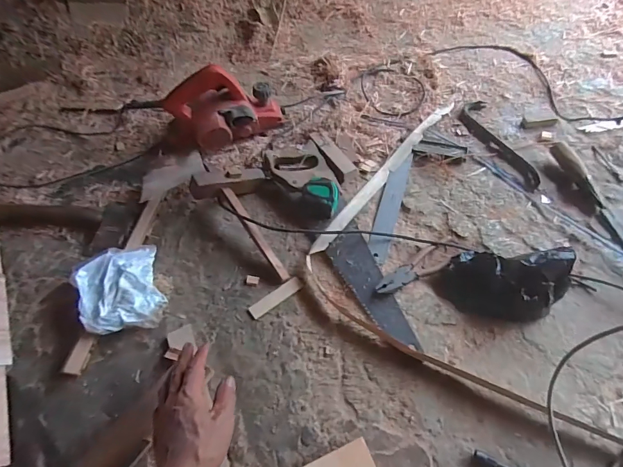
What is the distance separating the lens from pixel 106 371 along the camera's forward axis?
0.593 metres

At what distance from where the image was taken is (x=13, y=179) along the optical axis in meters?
0.873

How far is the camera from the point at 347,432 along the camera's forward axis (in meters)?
0.515

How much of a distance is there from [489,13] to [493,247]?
95.2 centimetres

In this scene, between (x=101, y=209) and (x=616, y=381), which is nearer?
(x=616, y=381)

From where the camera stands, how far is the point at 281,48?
1.155 m

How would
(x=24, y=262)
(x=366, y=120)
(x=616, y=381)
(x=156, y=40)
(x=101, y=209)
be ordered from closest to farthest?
(x=616, y=381), (x=24, y=262), (x=101, y=209), (x=366, y=120), (x=156, y=40)

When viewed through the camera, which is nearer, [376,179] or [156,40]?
[376,179]

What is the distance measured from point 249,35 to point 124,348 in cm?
97.4

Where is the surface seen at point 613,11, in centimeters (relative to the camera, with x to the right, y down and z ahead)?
(98.4, -72.1, 115.9)

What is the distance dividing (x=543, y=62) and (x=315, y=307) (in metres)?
0.969

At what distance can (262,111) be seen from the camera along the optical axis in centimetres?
87.9

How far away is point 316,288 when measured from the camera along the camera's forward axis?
0.657 m

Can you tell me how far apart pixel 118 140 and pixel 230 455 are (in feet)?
2.426

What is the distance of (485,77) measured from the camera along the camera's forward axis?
3.289ft

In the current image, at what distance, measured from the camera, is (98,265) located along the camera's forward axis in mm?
676

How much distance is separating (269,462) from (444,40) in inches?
46.99

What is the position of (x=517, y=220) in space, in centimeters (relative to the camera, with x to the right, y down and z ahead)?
(41.0, -2.6, 72.1)

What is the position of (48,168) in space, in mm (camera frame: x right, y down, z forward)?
(-589, -147, 896)

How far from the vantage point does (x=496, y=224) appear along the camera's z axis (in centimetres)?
72.2

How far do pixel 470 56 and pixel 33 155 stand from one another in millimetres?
1169

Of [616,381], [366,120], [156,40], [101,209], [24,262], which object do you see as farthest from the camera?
[156,40]

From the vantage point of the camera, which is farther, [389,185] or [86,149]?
[86,149]
